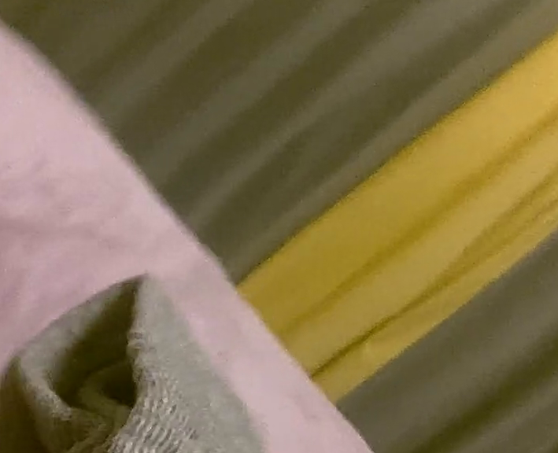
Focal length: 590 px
Question: Camera-to-pixel (x=319, y=89) range in cm?
Answer: 112.6 centimetres

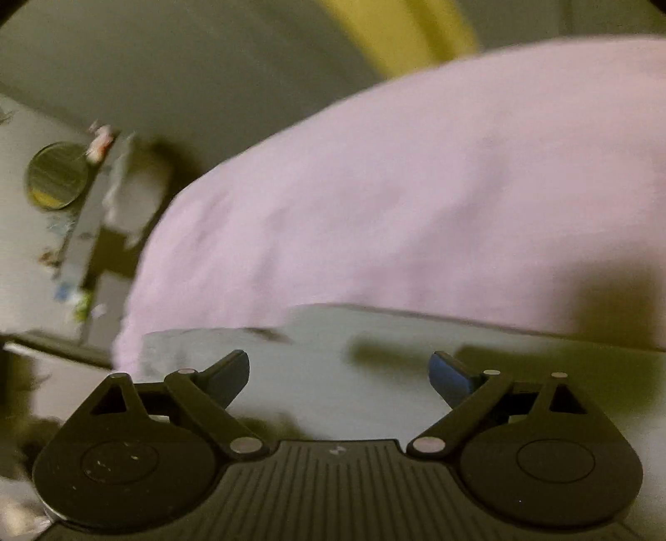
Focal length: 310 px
Question: Camera-to-pixel (x=344, y=40) range in cm?
Answer: 73.4 centimetres

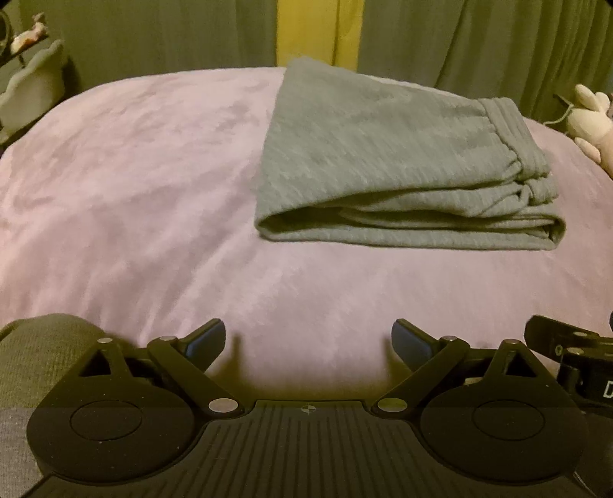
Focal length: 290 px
Question: Camera-to-pixel (x=298, y=261) range in cm?
Answer: 41.3 centimetres

